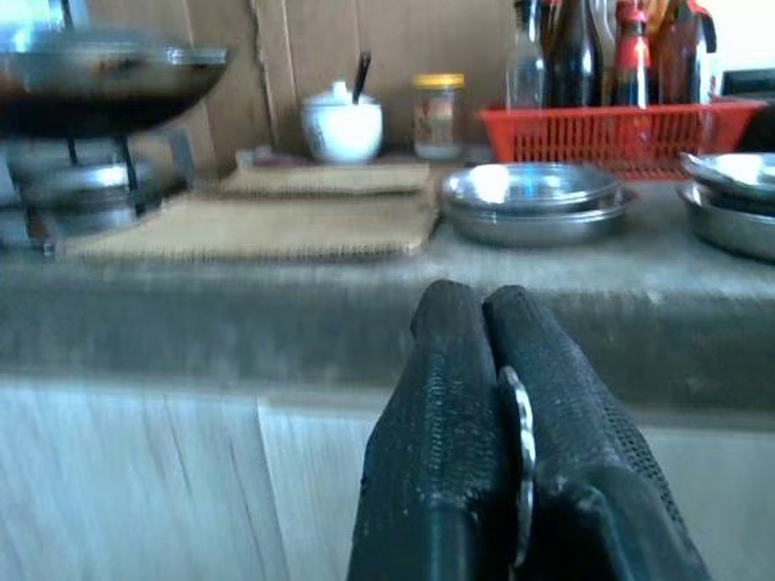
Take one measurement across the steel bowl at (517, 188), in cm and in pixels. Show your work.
True size: about 13.6 cm
Edges: (442, 188), (619, 188)
Apparent size = 619 - 442 = 177 px
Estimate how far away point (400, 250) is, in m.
0.38
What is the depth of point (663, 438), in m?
0.34
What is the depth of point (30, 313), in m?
0.40
